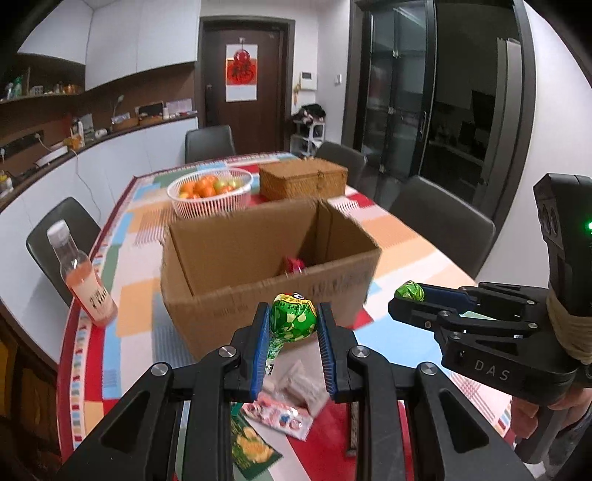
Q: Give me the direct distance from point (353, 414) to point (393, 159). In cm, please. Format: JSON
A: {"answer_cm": 179.6}
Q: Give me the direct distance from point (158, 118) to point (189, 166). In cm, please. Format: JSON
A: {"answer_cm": 104.4}
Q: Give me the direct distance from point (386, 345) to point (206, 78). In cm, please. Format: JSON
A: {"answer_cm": 252.7}
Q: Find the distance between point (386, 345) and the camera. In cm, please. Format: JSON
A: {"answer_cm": 30.5}
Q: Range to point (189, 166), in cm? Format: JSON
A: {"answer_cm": 102.1}
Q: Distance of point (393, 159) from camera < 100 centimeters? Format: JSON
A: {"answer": false}
